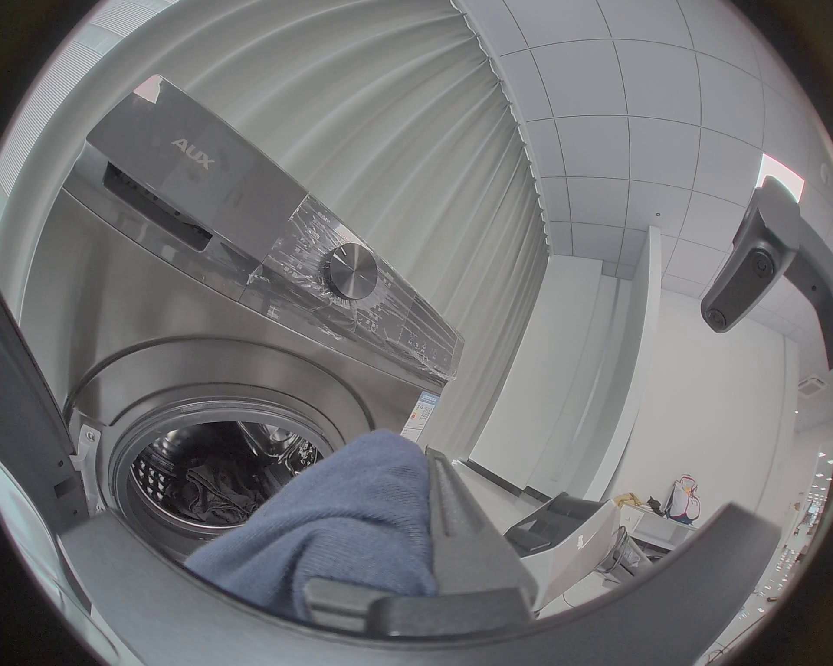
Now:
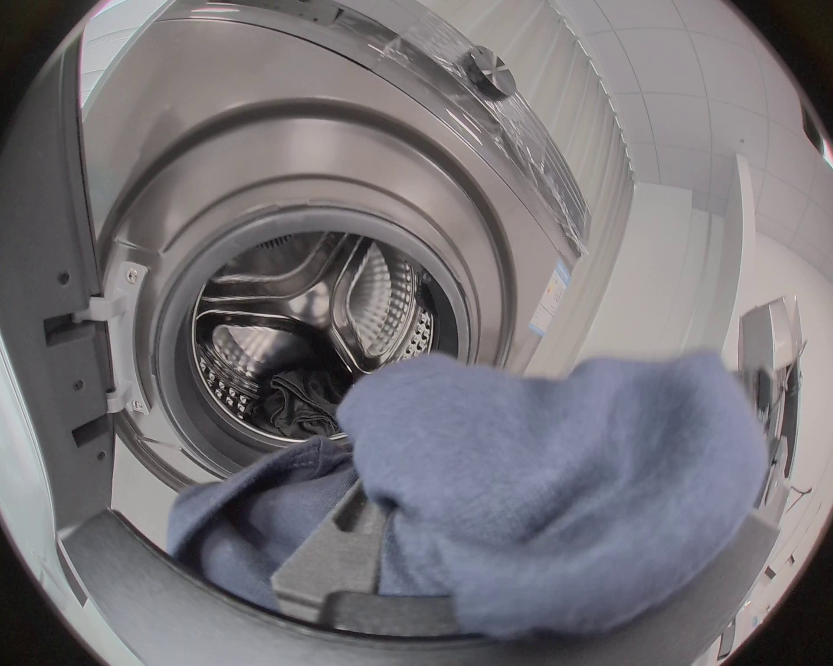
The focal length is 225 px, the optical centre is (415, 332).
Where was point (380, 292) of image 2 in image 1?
hidden
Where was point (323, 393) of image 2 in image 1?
[231, 485]
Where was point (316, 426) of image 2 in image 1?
[226, 513]
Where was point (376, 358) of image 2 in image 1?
[281, 443]
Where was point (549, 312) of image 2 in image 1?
[416, 429]
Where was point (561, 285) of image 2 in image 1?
[428, 407]
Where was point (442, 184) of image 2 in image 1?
[302, 376]
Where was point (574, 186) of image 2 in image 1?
[442, 330]
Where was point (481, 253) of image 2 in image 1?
[340, 411]
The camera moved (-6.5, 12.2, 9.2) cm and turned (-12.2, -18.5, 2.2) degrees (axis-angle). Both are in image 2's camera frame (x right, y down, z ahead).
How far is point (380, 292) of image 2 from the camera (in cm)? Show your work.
In image 1: hidden, so can't triangulate
Depth by eye ≈ 51.8 cm
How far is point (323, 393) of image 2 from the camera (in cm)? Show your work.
In image 1: (231, 485)
Lens distortion: too large to triangulate
Depth by eye ≈ 35.8 cm
